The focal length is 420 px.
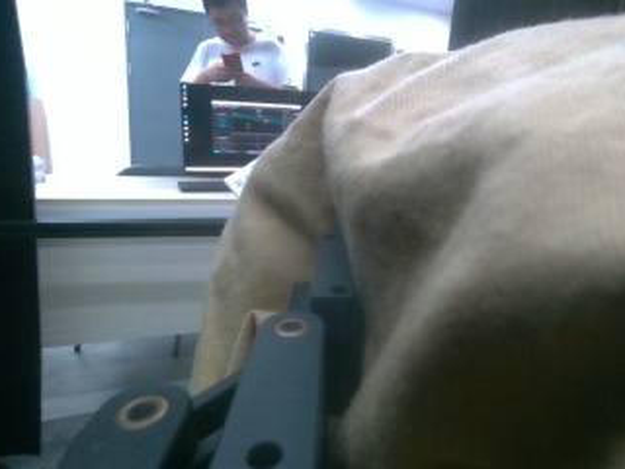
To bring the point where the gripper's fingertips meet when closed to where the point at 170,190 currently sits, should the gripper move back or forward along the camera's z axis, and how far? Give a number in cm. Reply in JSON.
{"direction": "forward", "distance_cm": 135.0}

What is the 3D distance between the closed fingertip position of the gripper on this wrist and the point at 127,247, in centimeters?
138.6

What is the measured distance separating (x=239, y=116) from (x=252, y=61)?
0.373 meters

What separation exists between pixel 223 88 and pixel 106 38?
2.282 metres

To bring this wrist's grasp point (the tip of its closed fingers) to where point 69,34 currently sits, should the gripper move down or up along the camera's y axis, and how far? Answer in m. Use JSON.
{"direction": "up", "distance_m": 1.495}

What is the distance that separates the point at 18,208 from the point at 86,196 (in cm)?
33.4

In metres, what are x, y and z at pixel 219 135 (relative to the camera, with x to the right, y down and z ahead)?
(-0.358, -0.384, 1.671)

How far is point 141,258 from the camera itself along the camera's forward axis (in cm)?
138.3

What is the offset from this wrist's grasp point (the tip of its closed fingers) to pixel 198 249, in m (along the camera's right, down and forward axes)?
(-0.394, 0.042, 1.318)

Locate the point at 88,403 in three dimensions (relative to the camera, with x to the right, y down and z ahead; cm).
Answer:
(-71.6, 54.3, 140.0)

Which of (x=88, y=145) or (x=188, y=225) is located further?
(x=88, y=145)

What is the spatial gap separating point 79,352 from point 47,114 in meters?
2.406

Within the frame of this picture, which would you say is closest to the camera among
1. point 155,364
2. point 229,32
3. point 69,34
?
point 155,364

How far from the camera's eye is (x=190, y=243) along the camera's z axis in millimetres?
1418

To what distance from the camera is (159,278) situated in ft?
4.637

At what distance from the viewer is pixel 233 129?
1.681 meters

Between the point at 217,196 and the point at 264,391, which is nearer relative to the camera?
the point at 264,391

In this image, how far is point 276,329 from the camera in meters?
0.075

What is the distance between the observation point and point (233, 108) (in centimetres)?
166.0

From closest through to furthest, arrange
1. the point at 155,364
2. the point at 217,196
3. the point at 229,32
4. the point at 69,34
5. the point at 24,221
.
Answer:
the point at 24,221
the point at 217,196
the point at 155,364
the point at 229,32
the point at 69,34

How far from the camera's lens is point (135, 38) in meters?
3.351

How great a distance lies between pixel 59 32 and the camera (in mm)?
3220

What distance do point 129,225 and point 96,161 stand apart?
111.22 inches

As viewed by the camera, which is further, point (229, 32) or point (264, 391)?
point (229, 32)

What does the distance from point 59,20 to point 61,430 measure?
10.144 ft

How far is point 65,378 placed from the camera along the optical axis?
1.518m

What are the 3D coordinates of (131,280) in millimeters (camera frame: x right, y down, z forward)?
(-574, 147, 1388)
